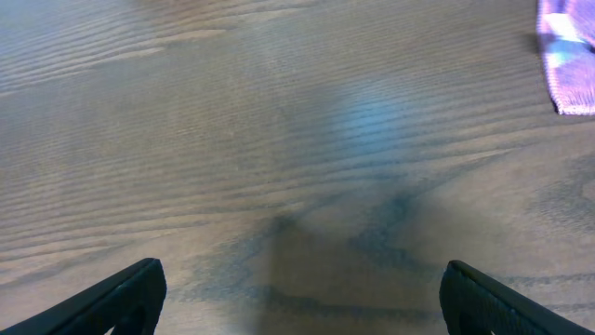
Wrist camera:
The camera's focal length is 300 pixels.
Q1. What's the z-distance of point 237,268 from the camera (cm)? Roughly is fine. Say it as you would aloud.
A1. Eighteen centimetres

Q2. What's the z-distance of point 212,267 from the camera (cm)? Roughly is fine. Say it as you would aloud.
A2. Eighteen centimetres

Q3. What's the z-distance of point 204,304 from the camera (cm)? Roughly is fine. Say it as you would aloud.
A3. Eighteen centimetres

